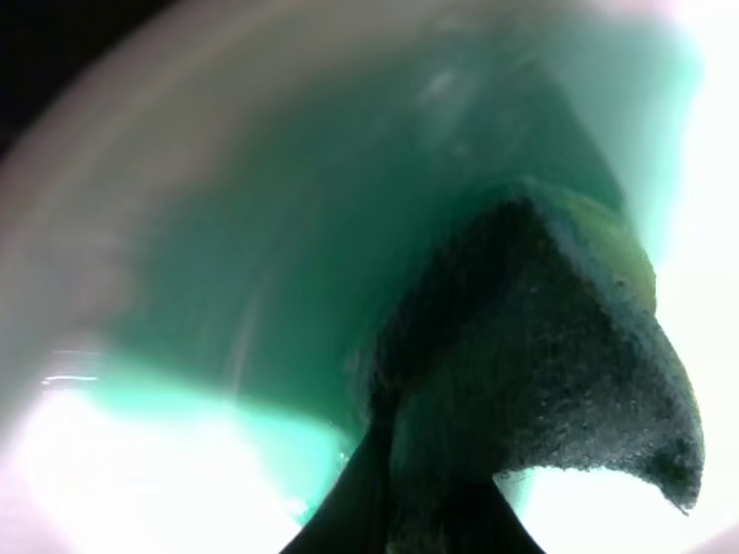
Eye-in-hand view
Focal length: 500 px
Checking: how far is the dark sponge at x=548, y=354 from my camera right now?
3.3 in
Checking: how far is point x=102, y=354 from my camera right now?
3.7 in
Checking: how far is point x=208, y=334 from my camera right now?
3.8 in
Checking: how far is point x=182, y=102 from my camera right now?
3.0 in
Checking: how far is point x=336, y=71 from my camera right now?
3.1 in
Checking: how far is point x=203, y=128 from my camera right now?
3.2 in
